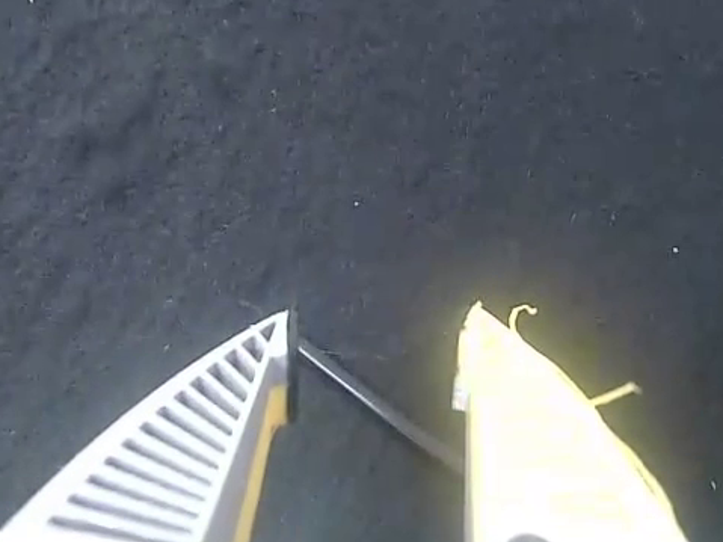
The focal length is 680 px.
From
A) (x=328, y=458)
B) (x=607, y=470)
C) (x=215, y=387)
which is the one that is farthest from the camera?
(x=328, y=458)

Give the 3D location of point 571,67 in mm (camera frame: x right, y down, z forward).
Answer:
(66, -64, 214)

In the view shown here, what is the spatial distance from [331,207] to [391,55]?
0.057 m

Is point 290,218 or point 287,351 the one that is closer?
point 287,351

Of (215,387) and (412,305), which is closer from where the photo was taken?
(215,387)

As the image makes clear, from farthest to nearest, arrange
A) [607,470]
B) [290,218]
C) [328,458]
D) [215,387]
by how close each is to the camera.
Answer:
[290,218] → [328,458] → [215,387] → [607,470]

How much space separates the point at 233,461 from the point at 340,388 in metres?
0.086

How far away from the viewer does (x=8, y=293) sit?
183 mm

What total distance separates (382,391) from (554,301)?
0.172ft

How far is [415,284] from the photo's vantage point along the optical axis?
186mm

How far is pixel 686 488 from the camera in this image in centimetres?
17.0

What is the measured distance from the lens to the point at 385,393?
17.6cm

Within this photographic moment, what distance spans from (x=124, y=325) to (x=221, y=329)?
2.5 cm

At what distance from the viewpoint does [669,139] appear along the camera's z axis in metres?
0.205

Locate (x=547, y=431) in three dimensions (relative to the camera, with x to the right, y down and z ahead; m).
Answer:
(0.023, 0.020, 0.087)

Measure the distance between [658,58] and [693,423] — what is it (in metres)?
0.114

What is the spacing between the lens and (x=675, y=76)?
0.213m

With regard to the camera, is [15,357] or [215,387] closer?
[215,387]

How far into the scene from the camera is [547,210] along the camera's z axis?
0.641 feet

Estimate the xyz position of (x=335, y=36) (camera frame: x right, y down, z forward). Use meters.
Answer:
(-0.008, -0.075, 0.216)

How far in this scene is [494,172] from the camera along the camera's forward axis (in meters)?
0.199

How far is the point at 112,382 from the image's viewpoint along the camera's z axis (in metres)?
0.175
